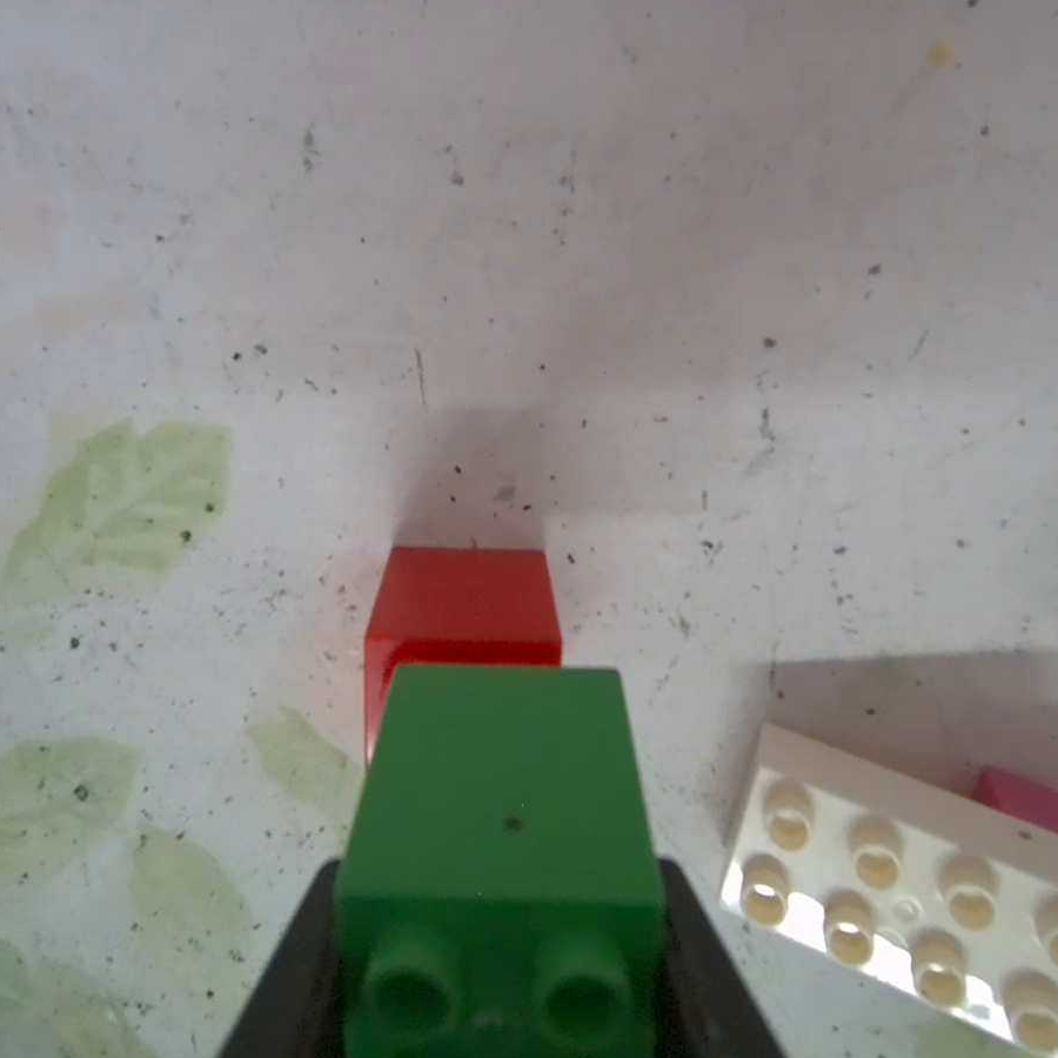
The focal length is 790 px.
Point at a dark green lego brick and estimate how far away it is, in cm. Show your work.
Pixel: (494, 886)
Opposite edges: (336, 891), (662, 891)
Size in pixels = 662 − 336 = 326 px
Actual size ≈ 3.1 cm
Distance from the camera = focal length × actual size / size in pixels = 790 × 3.1 / 326 = 7.5 cm
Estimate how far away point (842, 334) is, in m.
0.155
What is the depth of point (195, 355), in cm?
15.4
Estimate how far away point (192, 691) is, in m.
0.170
